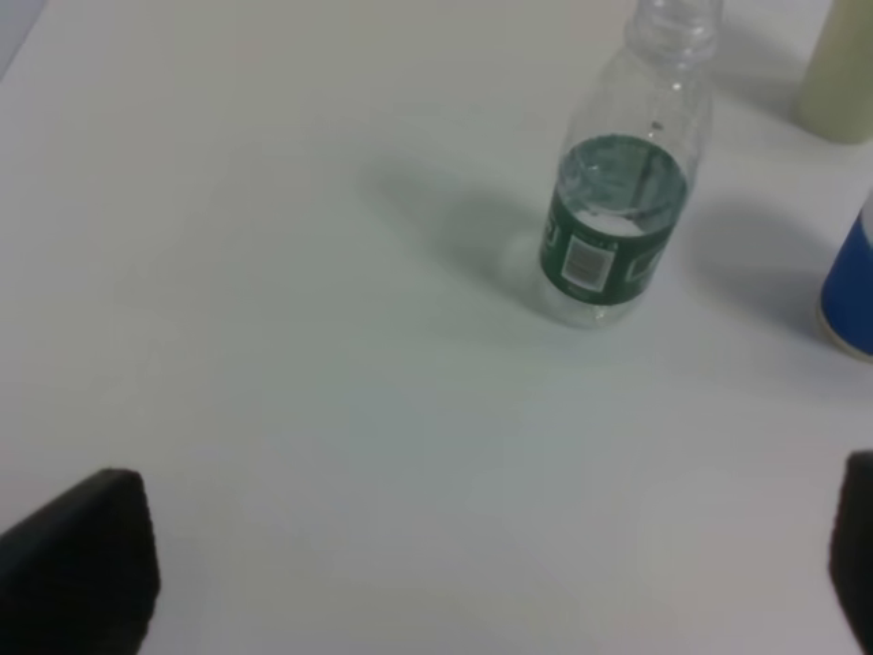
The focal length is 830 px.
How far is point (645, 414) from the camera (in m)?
0.382
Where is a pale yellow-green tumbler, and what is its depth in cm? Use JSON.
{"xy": [835, 109], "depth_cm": 48.7}
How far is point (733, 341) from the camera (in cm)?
41.2
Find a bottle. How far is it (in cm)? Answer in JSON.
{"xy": [637, 137], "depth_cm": 33.0}
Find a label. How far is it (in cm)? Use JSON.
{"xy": [625, 183], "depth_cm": 33.8}
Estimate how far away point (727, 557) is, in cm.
34.0
